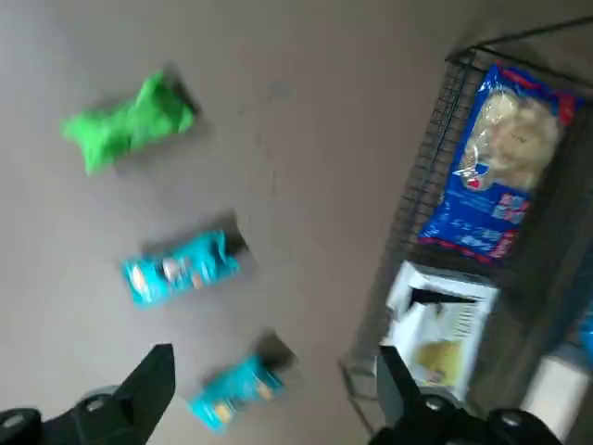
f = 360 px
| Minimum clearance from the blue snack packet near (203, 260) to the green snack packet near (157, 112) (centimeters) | 10.2 |
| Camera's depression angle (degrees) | 76 |
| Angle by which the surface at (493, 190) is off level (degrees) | 6 |
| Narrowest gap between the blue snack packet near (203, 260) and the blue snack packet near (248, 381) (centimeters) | 11.0 |
